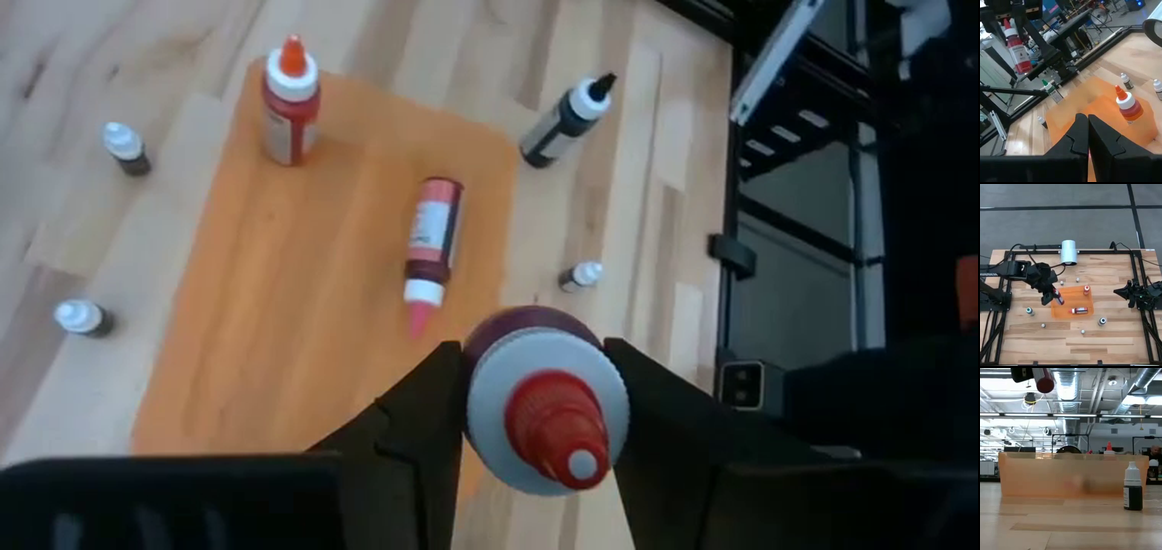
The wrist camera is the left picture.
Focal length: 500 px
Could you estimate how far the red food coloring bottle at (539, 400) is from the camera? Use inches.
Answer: 2.9 inches
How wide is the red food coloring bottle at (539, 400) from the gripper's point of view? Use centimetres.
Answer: 1.5 centimetres
